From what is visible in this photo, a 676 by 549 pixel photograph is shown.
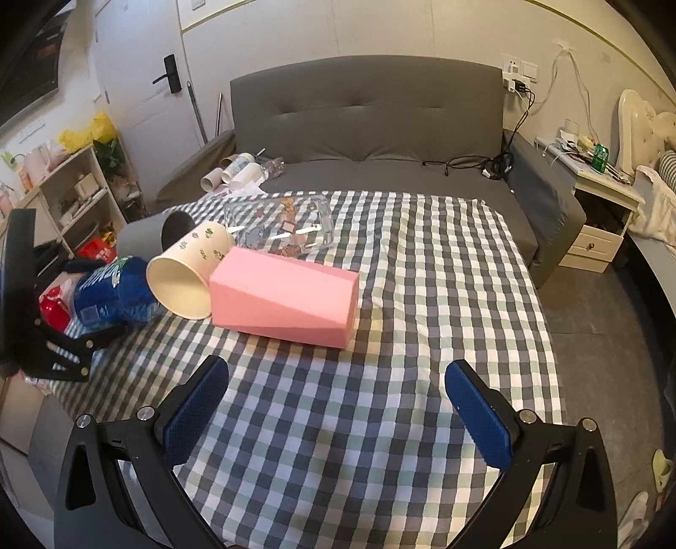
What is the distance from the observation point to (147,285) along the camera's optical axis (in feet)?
0.65

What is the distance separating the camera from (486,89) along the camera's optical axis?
25.58 inches

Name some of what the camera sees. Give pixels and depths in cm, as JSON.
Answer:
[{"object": "checked-cloth desk", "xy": [423, 296], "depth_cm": 21.0}]

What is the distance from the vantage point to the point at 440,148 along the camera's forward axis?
84.3 centimetres

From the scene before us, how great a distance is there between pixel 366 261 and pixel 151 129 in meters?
1.80

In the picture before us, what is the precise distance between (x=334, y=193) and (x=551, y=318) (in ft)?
3.01

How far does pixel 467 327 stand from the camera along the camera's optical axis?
18.3cm

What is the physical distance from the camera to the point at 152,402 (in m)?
0.16

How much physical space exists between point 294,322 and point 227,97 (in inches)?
52.71

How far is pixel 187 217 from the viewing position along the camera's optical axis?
0.26 metres

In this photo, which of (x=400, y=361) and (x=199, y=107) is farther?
(x=199, y=107)

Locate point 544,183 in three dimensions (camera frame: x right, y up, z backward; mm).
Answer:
(582, 284, -521)

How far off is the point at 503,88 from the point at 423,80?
0.33 metres

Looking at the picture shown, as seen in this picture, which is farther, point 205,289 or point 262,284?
point 205,289

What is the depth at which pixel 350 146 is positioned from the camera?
933 mm

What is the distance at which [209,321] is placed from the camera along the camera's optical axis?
0.698ft

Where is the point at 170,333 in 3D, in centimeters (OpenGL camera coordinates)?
(-15.8, -4.7, -20.7)

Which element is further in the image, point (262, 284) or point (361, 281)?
point (361, 281)
